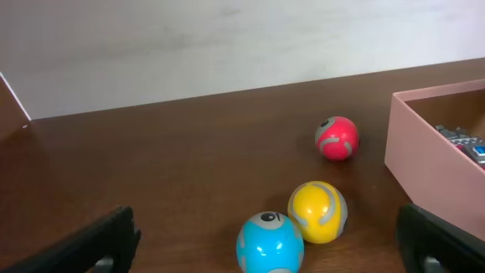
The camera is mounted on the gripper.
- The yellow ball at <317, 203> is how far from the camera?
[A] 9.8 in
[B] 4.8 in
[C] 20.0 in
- A
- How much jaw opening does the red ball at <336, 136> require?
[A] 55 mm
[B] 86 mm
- A
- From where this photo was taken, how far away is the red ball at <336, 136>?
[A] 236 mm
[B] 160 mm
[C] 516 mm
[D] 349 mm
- D
